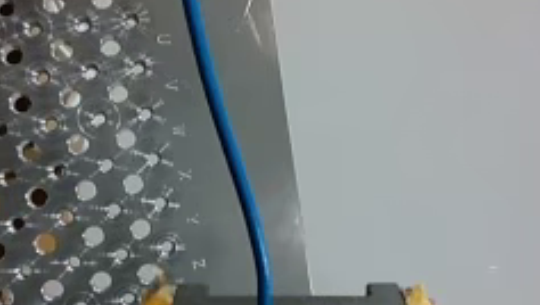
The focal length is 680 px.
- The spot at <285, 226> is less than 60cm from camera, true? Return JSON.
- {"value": true}
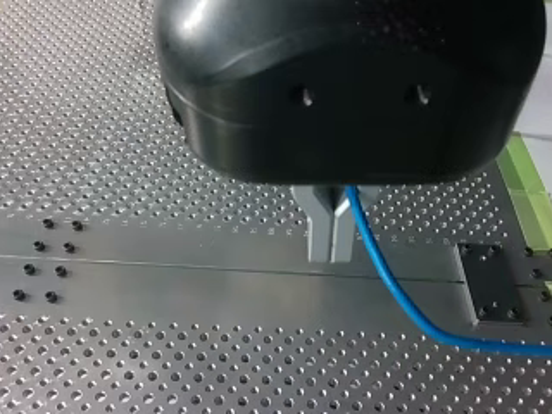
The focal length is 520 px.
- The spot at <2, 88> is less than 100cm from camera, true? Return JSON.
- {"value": true}
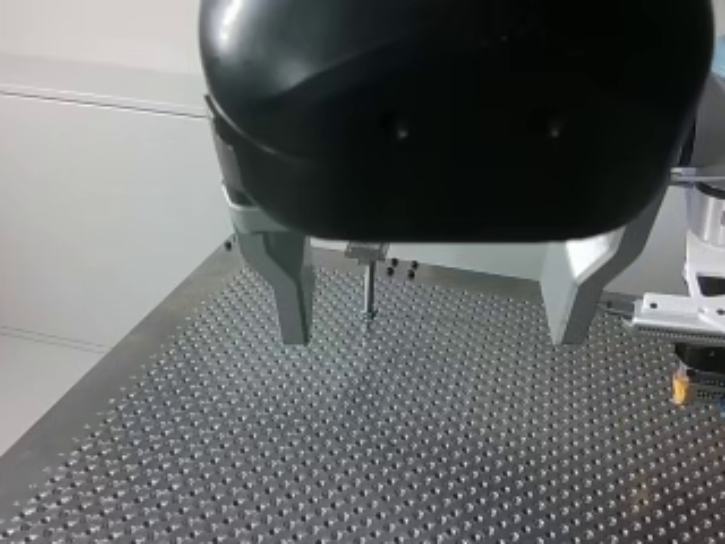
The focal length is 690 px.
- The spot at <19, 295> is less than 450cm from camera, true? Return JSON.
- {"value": true}
